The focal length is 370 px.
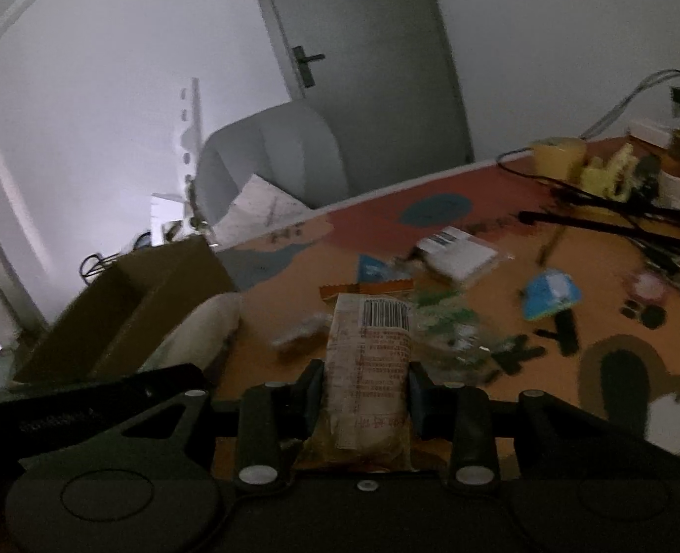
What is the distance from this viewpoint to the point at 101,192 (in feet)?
6.166

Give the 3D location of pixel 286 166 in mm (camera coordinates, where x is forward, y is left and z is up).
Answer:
(1084, 166, 332)

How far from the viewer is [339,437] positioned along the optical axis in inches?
4.39

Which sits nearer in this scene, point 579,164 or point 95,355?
point 95,355

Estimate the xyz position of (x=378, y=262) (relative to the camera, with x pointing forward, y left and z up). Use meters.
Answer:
(0.326, -0.033, 0.013)

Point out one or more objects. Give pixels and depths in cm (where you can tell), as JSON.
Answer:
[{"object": "grey door", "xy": [366, 54], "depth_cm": 162.1}, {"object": "white packet", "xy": [204, 329], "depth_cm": 18.8}, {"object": "green-and-clear wrapper", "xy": [448, 324]}, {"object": "tan packet", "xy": [369, 363], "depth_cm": 12.8}, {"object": "white pack", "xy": [455, 253], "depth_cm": 30.9}, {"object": "grey chair", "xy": [278, 162], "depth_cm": 108.6}]

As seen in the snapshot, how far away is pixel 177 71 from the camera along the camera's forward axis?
1595 mm

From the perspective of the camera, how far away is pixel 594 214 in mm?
326

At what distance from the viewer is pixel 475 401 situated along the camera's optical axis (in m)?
0.086

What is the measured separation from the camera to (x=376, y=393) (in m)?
0.120

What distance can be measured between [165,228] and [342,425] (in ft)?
6.312

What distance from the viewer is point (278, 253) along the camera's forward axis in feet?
1.600

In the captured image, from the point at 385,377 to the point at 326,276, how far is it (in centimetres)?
27.7

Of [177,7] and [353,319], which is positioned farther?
[177,7]

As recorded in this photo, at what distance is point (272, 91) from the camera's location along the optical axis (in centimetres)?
170.3

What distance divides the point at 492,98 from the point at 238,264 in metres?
1.393

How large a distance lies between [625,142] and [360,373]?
2.154 ft

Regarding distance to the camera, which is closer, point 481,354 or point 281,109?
point 481,354
